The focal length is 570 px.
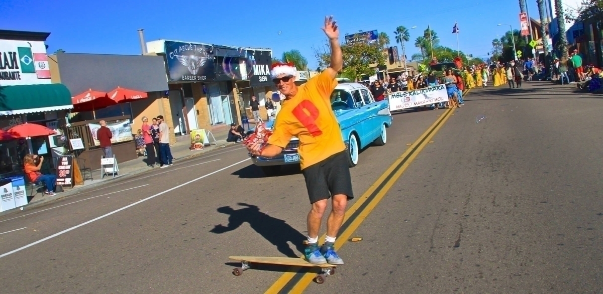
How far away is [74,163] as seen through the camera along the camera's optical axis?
1617 centimetres

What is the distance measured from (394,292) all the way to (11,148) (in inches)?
684

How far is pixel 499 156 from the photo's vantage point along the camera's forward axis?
1080 cm

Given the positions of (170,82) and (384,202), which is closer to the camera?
(384,202)

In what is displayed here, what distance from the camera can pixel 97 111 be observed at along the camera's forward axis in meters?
24.4

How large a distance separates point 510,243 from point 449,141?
27.7ft

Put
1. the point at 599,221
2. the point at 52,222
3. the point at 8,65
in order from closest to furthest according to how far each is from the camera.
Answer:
the point at 599,221 < the point at 52,222 < the point at 8,65

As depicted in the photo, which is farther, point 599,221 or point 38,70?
point 38,70

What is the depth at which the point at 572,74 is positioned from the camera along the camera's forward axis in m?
31.4

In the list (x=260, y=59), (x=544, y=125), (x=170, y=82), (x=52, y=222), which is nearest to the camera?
(x=52, y=222)

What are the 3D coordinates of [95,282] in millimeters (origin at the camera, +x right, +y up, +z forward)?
(-2131, -1408, 5914)

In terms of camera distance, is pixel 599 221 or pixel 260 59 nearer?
pixel 599 221

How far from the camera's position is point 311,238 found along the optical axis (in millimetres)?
5184

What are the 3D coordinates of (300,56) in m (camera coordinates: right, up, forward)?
(-0.07, 8.40, 53.16)

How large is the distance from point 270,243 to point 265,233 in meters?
0.53

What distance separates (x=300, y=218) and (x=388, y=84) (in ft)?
102

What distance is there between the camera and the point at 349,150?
37.6ft

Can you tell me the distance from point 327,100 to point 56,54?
1925 centimetres

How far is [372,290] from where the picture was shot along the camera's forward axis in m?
4.74

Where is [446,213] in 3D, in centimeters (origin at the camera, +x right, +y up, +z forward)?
(176, -81, 693)

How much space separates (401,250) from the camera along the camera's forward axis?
224 inches

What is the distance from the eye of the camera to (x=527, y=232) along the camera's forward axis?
5863 millimetres

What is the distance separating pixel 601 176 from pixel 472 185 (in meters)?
1.76
